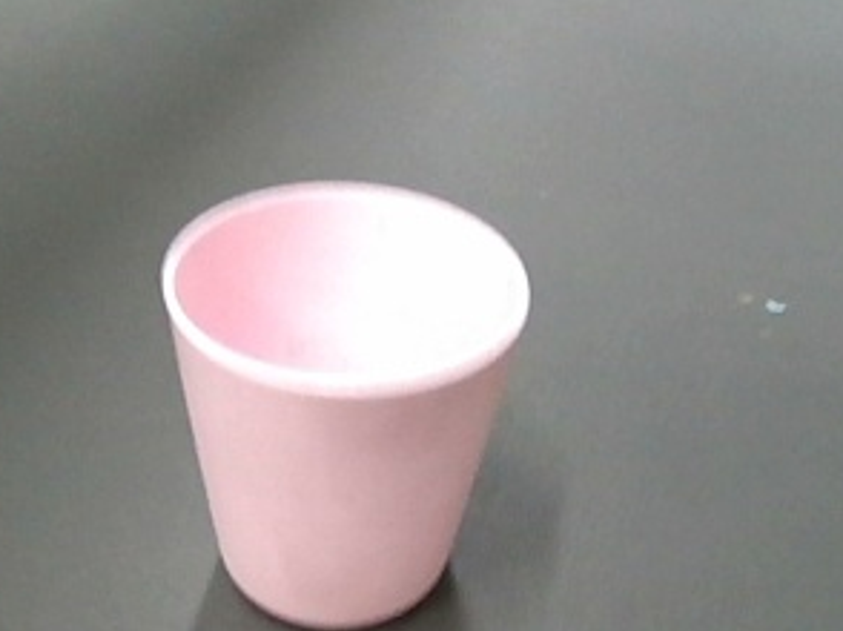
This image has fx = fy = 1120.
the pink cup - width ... 2.6 inches
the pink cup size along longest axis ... 4.0 inches
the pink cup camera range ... 10.6 inches
